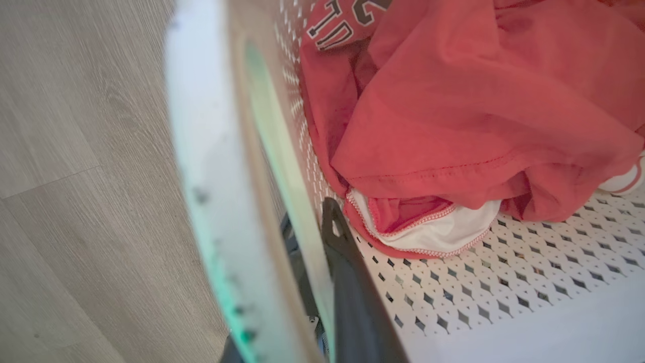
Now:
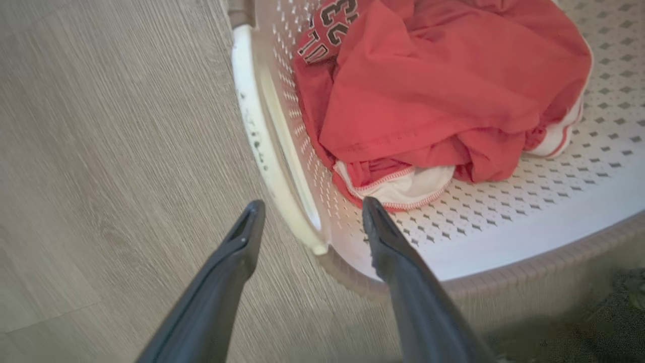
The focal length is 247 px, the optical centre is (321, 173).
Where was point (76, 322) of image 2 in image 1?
[75, 187]
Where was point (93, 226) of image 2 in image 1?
[100, 92]
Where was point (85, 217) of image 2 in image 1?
[94, 82]
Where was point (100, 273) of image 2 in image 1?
[101, 137]
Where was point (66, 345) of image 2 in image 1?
[62, 211]
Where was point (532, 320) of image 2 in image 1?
hidden
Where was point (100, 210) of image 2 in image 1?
[107, 77]
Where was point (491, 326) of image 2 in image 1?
hidden
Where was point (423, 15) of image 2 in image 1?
out of view
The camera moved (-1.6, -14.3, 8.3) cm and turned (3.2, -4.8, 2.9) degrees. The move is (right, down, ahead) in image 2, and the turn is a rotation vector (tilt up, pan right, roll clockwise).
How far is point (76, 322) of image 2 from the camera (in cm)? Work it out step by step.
In image 1: (75, 187)
Lens distortion: too large to triangulate
Estimated depth ≈ 31.7 cm
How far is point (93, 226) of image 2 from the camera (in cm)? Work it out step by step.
In image 1: (100, 92)
Lens distortion: too large to triangulate
Estimated depth ≈ 28.4 cm
